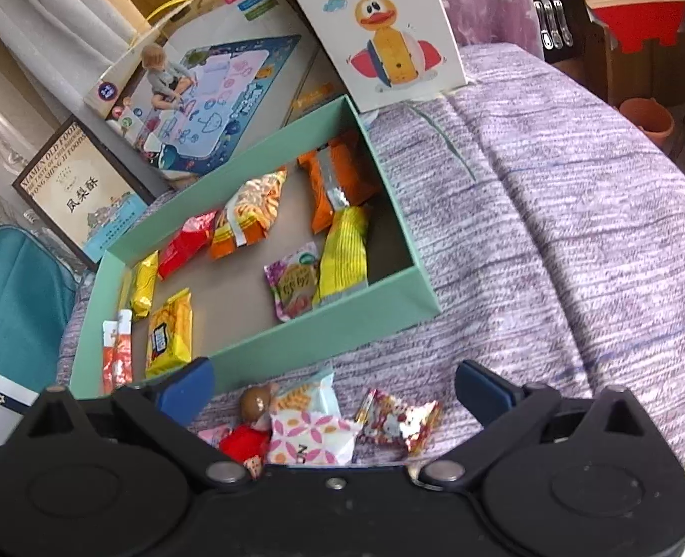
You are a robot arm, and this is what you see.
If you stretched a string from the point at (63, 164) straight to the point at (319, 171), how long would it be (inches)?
As the crow flies, the point at (63, 164) to the point at (319, 171) is 17.5 inches.
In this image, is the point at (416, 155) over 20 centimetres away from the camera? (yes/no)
yes
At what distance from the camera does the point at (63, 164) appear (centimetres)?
Looking through the camera, the point at (63, 164) is about 45.6 centimetres away.
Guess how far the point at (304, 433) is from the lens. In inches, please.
The depth of the point at (304, 433) is 8.3 inches.
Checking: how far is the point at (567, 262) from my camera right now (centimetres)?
The camera is separated from the point at (567, 262) by 21.2 centimetres.
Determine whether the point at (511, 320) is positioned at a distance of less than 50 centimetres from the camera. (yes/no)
yes
